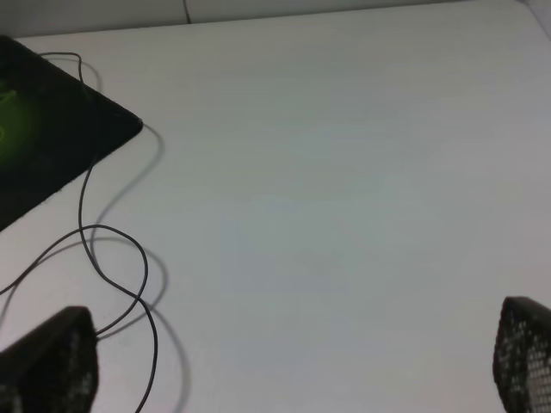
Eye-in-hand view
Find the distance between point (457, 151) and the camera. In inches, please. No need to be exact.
around 20 in
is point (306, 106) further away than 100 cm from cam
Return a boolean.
false
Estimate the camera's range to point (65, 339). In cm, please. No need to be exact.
around 10 cm
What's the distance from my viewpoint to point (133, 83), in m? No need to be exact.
around 0.60 m
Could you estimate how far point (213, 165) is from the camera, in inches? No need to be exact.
around 20 in
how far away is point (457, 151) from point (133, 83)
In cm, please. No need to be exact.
around 36 cm
